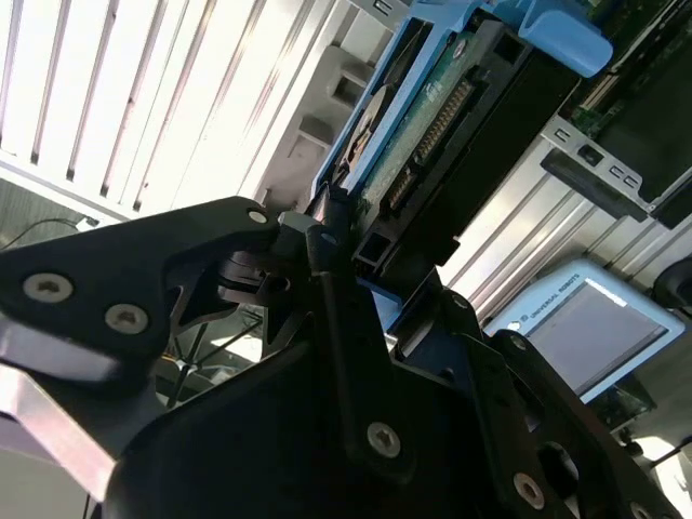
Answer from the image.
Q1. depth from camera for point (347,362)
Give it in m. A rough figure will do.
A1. 0.08 meters

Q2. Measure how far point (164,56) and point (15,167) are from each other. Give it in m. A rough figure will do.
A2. 0.23 meters

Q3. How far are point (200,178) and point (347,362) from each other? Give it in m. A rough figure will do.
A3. 0.47 meters

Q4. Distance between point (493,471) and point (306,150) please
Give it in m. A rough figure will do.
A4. 0.43 meters

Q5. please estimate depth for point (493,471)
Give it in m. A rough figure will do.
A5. 0.07 meters

